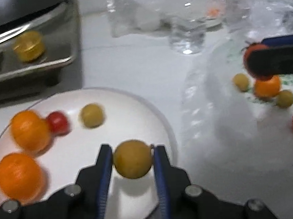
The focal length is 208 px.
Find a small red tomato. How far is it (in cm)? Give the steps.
Location: (59, 122)
Opposite edges: (52, 111), (64, 135)
Size in pixels = sqrt((64 - 52)**2 + (135 - 111)**2) = 27 px
Real size ~ 2.8 cm
Depth = focal length * real size / size in pixels = 208 * 2.8 / 27 = 21.6 cm
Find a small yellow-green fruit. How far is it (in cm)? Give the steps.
Location: (133, 159)
Opposite edges: (132, 139), (132, 179)
Size in pixels = 179 - 139 = 40 px
Real size ~ 2.3 cm
Depth = focal length * real size / size in pixels = 208 * 2.3 / 40 = 12.0 cm
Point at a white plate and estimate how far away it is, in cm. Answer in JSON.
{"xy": [133, 112], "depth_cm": 21.8}
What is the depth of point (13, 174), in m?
0.14
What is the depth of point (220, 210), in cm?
6.4
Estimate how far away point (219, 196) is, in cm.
15.5
